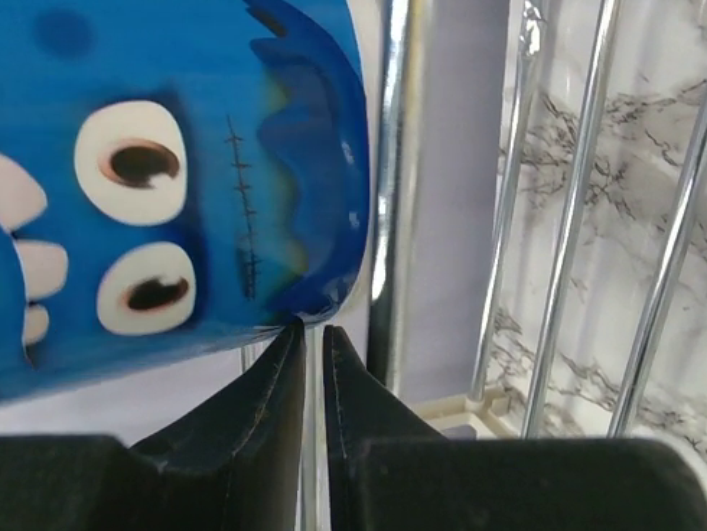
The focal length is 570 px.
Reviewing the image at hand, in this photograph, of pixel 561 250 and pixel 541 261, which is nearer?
pixel 561 250

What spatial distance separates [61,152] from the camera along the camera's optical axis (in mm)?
93

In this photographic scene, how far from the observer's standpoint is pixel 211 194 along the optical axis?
10.8cm

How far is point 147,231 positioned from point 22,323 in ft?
0.089

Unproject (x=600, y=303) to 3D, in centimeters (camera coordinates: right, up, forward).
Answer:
(13.9, -2.2, 32.1)

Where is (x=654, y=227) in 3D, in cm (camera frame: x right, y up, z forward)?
(14.9, 1.9, 28.3)

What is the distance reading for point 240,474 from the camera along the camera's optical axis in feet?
0.215

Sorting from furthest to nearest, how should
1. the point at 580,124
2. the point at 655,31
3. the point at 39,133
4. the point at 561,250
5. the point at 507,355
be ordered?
1. the point at 507,355
2. the point at 561,250
3. the point at 580,124
4. the point at 655,31
5. the point at 39,133

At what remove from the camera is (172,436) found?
0.077 meters

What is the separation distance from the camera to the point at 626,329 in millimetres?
306

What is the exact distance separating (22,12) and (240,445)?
0.077 meters

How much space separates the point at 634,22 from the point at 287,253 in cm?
24.7

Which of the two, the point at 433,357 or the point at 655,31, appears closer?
the point at 655,31

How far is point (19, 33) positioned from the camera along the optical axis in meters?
0.089

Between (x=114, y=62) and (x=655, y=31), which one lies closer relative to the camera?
(x=114, y=62)

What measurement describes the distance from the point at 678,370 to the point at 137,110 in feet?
0.912

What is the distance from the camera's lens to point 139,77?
0.098m

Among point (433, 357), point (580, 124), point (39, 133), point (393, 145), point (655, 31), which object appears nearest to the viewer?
point (39, 133)

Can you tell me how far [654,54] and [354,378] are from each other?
25.1 centimetres

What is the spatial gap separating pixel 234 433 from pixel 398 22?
0.259 feet

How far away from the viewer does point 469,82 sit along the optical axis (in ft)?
1.295

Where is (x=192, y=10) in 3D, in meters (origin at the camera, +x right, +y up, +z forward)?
(-0.030, 0.048, 0.104)

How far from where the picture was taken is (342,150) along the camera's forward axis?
123 millimetres
